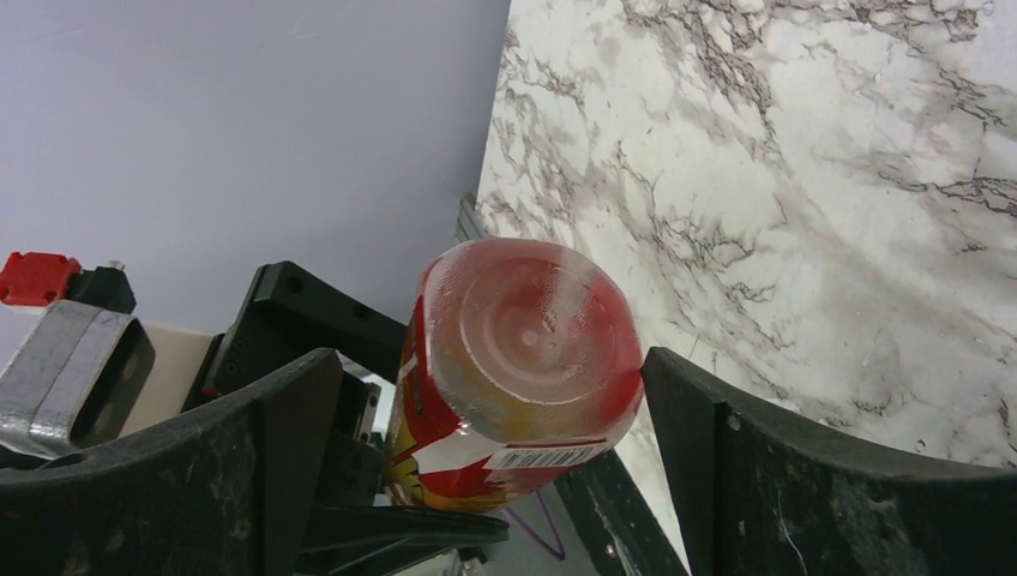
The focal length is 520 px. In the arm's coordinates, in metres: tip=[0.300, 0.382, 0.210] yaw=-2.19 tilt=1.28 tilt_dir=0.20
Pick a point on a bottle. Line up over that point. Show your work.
Bottle: at (517, 401)
Spot straight below the gripper: (488, 355)
Gap right in the image ≈ 0.020 m
Gap up in the image ≈ -0.006 m
Image right, in the arm's axes = (cos(yaw), sin(yaw)) = (cos(-2.19), sin(-2.19)) = (-0.580, -0.814)
Image up, in the arm's axes = (-sin(yaw), cos(yaw)) = (0.814, -0.580)
Move = gap right × image right + gap up × image up = 0.020 × (-0.580, -0.814) + (-0.006) × (0.814, -0.580) = (-0.016, -0.013) m
Goal = tip + move = (0.300, 0.382) + (-0.016, -0.013) = (0.284, 0.369) m
Distance to move = √((-0.016)² + (-0.013)²) = 0.021 m
Already lined up (within 0.02 m)? 0.021 ≥ 0.02, so no
